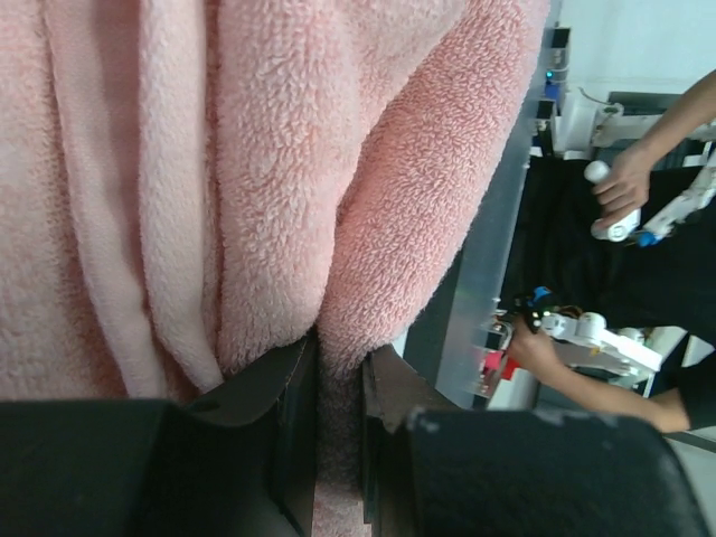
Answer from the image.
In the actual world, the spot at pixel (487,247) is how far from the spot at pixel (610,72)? Best guess: 177.2 centimetres.
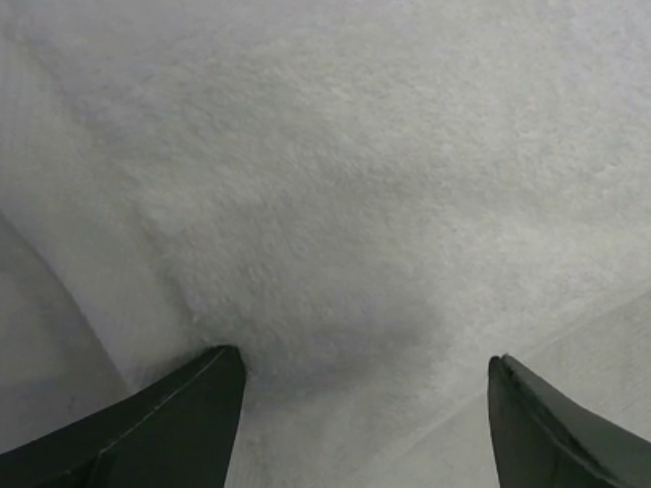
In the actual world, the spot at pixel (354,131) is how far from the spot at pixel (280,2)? Best guess: 3.2 centimetres.
